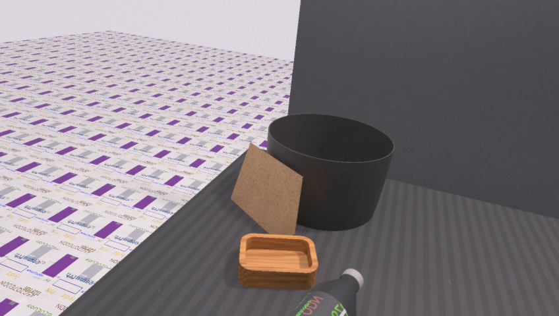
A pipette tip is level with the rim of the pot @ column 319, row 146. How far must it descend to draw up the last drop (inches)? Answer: 5.4 in
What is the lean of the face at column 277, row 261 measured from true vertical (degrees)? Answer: 90°
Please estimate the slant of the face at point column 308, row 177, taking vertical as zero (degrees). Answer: 1°
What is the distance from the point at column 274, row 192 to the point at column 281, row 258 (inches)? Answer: 4.6 in
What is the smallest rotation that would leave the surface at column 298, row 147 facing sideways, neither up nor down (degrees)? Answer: 3°
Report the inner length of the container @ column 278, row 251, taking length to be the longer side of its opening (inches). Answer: 3.8 in
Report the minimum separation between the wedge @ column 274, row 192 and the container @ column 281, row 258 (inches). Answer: 1.0 in
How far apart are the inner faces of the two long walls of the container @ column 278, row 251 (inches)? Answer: 2.6 in
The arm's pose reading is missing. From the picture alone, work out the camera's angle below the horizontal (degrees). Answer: 25°
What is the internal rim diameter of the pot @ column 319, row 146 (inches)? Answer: 9.1 in
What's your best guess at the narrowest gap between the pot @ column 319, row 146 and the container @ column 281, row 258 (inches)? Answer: 2.6 in
